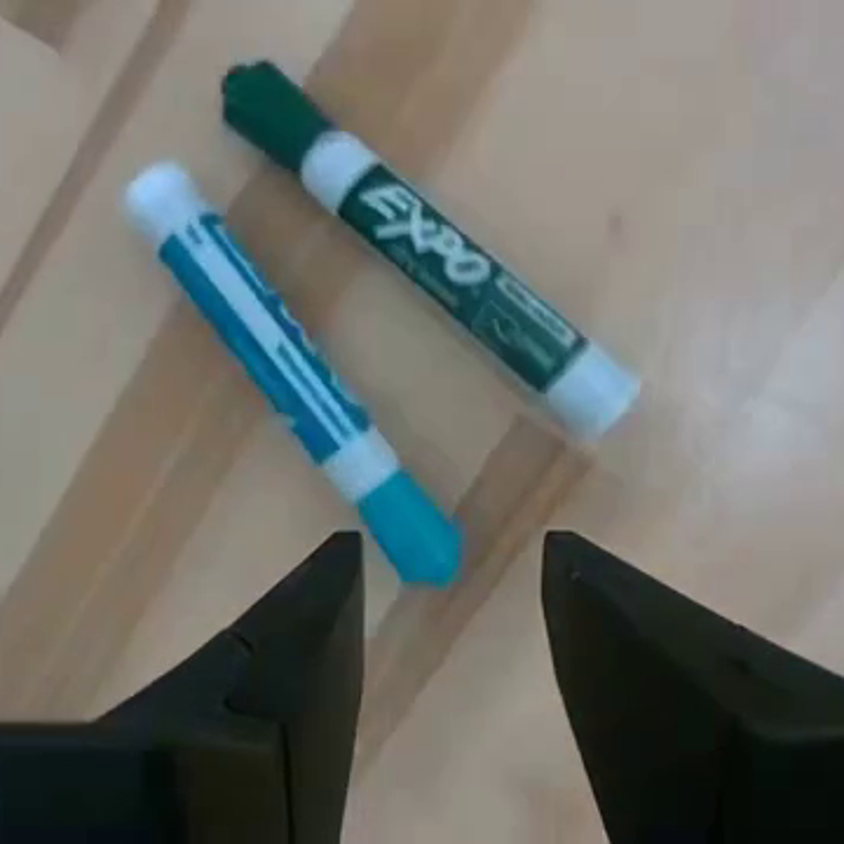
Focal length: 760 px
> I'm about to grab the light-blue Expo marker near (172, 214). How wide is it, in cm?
1.5 cm
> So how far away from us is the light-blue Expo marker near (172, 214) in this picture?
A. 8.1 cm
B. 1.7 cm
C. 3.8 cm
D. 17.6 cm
D
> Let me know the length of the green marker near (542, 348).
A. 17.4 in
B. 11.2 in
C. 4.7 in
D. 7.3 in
C
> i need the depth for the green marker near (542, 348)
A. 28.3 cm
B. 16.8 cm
B
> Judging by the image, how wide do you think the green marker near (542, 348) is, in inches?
0.6 in
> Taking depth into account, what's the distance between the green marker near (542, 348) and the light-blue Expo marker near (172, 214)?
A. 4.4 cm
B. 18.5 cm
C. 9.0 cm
C
